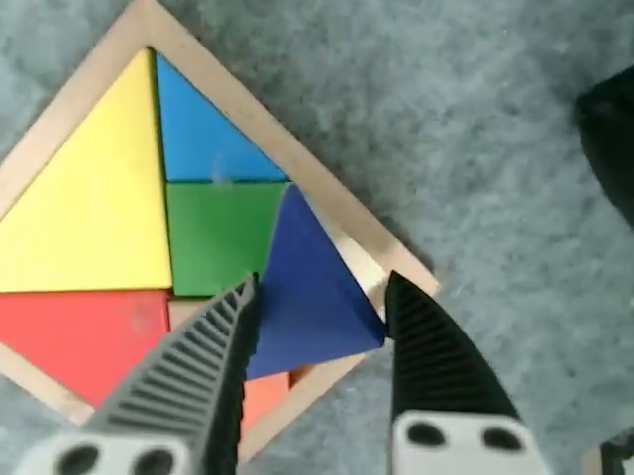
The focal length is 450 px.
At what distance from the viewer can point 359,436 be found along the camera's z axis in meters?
0.165

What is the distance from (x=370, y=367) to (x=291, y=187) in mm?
71

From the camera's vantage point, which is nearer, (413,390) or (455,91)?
(413,390)

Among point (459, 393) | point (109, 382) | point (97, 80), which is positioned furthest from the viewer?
point (109, 382)

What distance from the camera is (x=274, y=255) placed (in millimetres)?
124

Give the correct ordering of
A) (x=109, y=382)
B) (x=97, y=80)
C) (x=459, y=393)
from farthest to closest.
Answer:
(x=109, y=382), (x=97, y=80), (x=459, y=393)

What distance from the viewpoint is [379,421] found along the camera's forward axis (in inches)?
6.41

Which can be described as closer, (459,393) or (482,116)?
(459,393)

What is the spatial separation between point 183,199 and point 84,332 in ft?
0.178

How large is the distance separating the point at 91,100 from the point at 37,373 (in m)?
0.087

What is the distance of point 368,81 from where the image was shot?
126 mm

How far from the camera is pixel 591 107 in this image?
12.0 centimetres

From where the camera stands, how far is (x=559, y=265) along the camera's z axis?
0.471ft

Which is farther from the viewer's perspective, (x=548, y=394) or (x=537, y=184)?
(x=548, y=394)

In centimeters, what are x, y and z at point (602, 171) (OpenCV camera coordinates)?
(7.5, -1.6, 11.4)

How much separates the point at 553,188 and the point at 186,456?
0.403 ft

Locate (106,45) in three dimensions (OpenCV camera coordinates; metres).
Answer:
(-0.051, -0.048, 0.115)

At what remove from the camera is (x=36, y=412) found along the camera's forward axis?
159 millimetres

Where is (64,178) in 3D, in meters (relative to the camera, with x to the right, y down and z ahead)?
(-0.067, -0.015, 0.125)

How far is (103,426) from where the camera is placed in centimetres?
7.7

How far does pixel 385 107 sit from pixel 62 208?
0.096 meters

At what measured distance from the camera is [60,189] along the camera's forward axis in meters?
0.126

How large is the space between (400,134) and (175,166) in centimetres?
6.5
